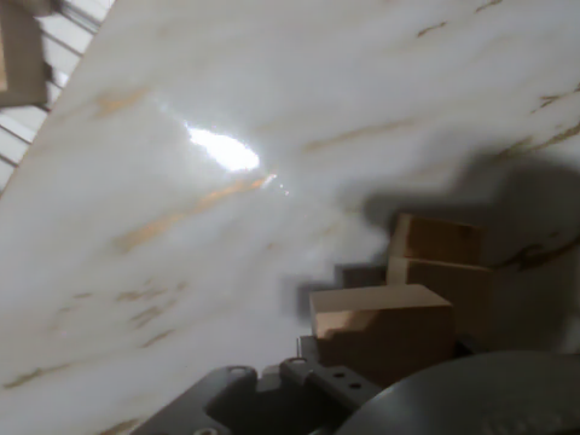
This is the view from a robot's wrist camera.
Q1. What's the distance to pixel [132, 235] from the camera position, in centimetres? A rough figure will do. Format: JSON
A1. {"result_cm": 40}

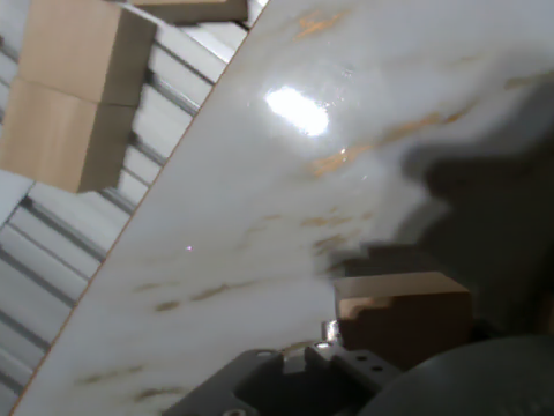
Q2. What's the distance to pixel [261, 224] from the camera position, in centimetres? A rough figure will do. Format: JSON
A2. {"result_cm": 39}

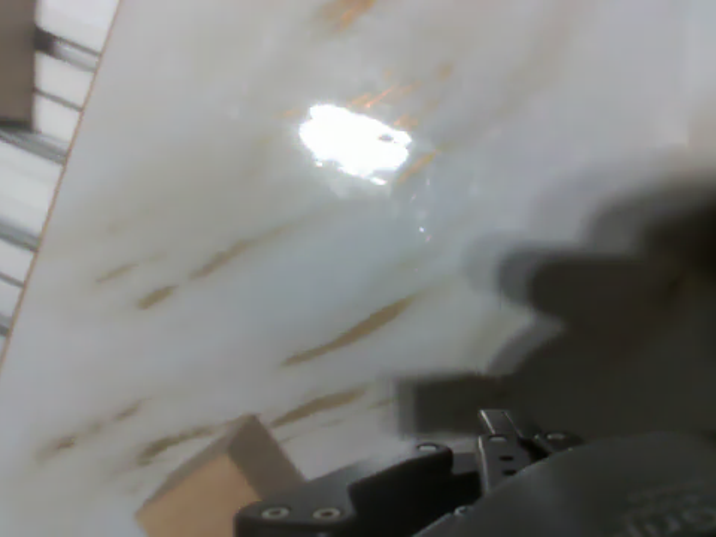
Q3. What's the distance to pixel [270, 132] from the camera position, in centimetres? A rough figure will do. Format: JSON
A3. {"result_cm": 31}

